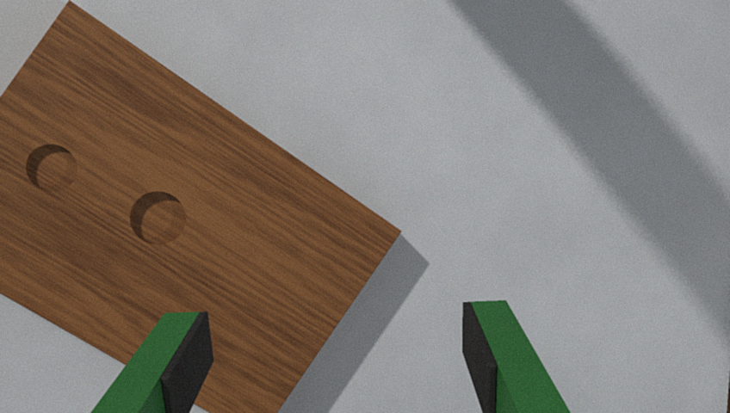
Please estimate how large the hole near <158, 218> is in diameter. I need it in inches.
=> 1
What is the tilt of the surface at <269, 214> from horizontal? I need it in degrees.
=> 0
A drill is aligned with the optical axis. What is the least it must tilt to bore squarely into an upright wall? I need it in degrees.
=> 79
